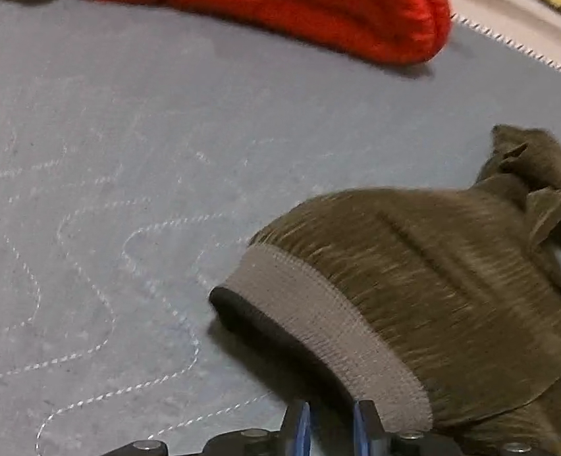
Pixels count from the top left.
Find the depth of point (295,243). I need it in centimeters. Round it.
29 centimeters.
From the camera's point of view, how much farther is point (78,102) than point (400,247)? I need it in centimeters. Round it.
15 centimeters.
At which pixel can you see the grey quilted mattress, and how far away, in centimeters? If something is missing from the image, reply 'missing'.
(39,169), 37 centimeters
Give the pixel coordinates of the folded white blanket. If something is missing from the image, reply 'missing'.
missing
